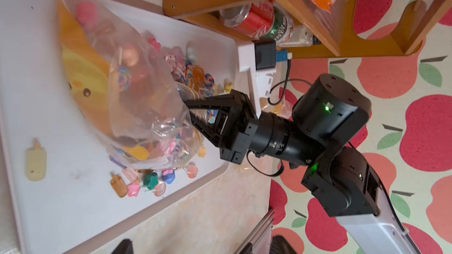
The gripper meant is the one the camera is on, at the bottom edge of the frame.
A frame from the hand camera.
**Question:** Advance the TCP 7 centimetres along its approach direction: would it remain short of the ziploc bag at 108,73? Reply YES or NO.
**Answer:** YES

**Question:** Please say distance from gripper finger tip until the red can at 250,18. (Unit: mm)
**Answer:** Around 335 millimetres

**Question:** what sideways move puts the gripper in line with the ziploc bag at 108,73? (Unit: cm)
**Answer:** Left: 8.1 centimetres

